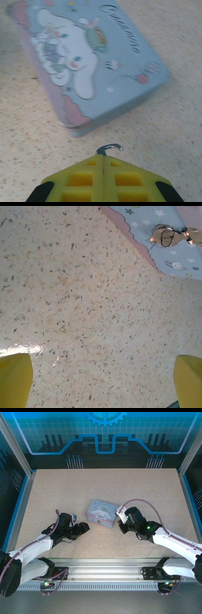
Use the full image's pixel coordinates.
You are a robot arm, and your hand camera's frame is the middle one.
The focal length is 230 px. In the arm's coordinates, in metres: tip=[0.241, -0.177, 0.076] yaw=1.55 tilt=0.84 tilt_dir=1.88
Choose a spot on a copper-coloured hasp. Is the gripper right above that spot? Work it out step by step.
Copper-coloured hasp: at (178, 237)
Where the gripper would land: (24, 321)
Error right in the image ≈ 0.087 m
Error up in the image ≈ 0.050 m
Image right, in the arm's axes = (cos(yaw), sin(yaw)) = (cos(1.55), sin(1.55)) = (0.021, 1.000)
Image up, in the arm's axes = (-sin(yaw), cos(yaw)) = (-1.000, 0.021)
Move = error right · image right + error up · image up = 0.087 · (0.021, 1.000) + 0.050 · (-1.000, 0.021) = (-0.048, 0.088) m
Target = tip + move = (0.241, -0.177) + (-0.048, 0.088) = (0.193, -0.089) m
Length of the move = √((-0.048)² + 0.088²) = 0.100 m
Lined up (within 0.02 m)? 0.100 ≥ 0.02, so no
